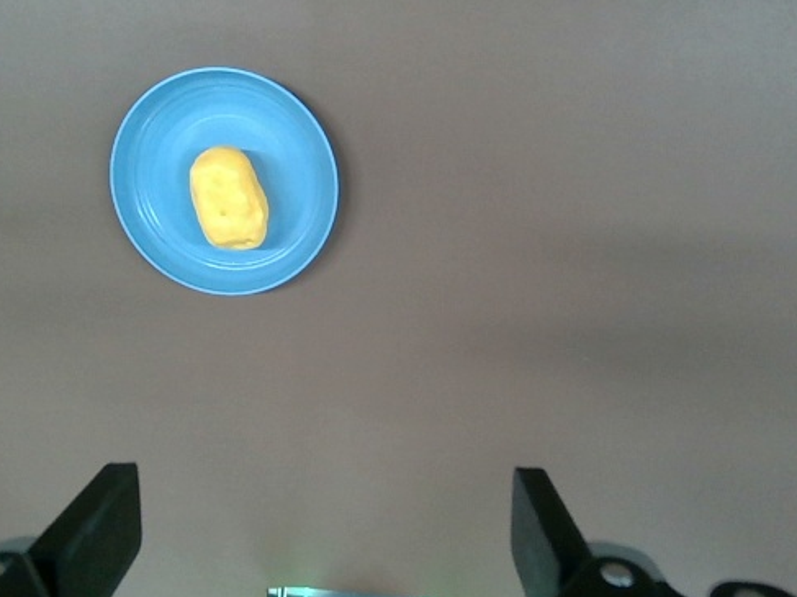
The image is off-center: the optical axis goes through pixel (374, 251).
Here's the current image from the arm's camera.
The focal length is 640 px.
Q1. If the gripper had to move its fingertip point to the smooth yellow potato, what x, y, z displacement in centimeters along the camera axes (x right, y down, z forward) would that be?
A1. [-10.8, -10.2, 35.8]

